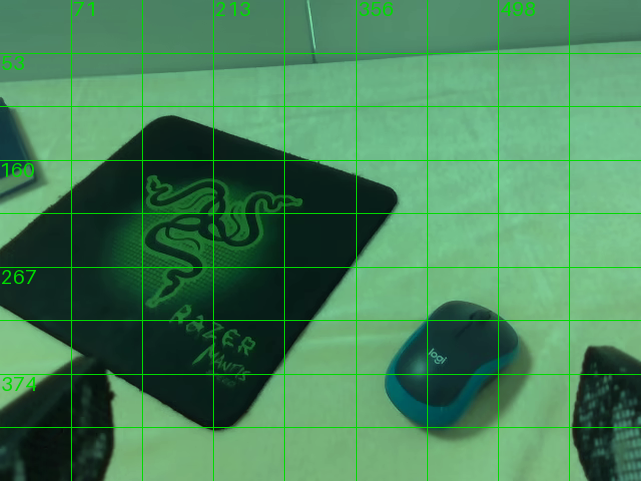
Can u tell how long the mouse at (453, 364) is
My estimate is 3.5 inches.

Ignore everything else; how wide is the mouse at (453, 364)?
Just about 2.1 inches.

